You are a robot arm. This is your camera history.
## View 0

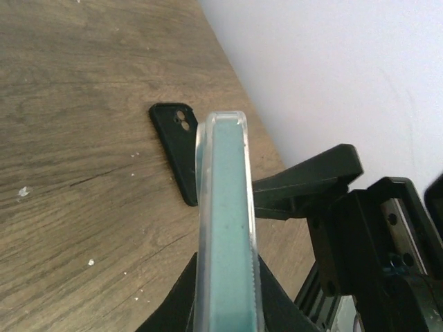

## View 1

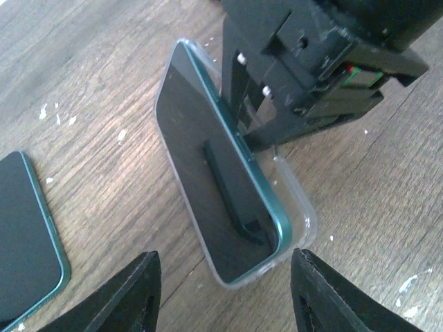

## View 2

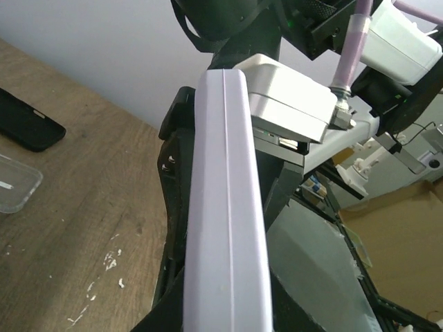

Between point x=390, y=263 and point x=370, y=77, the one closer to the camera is point x=370, y=77.
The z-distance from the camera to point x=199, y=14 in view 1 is 11.2 inches.
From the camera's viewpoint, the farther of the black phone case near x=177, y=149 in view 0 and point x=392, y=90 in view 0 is point x=392, y=90 in view 0.
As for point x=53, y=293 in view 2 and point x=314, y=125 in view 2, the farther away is point x=53, y=293 in view 2.
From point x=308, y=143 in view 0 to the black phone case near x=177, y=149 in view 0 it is 13.8 inches.
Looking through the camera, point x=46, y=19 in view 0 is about 12.3 inches away.
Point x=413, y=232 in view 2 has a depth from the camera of 115.0 inches.
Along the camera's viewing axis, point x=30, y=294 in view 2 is 10.7 inches out.
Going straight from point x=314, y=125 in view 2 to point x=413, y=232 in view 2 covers 138.8 inches.
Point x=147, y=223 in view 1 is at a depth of 7.8 inches.
